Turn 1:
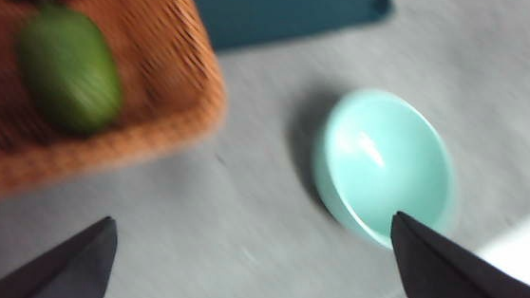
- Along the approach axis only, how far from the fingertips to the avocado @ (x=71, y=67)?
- 0.136 metres
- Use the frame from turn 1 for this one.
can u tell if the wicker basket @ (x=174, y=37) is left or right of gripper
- left
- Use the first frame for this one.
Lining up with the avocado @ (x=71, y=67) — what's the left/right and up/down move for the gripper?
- left 0.105 metres, then up 0.014 metres
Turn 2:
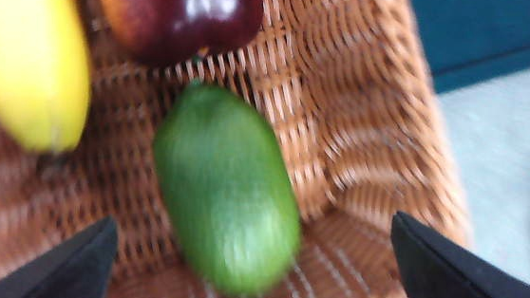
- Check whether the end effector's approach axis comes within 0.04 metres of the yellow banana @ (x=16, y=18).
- nope
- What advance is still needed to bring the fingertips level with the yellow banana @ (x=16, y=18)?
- 0.061 metres
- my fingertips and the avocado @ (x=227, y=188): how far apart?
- 0.034 metres
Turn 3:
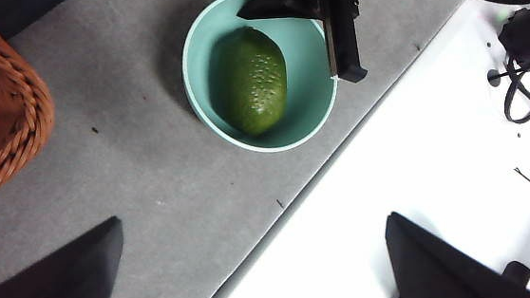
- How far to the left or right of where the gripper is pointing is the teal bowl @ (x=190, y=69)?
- left 0.049 metres
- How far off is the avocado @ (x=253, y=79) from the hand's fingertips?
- 0.204 metres
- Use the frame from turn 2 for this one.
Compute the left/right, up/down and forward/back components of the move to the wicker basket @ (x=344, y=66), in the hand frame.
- right 0.038 metres, then up 0.028 metres, then forward 0.083 metres
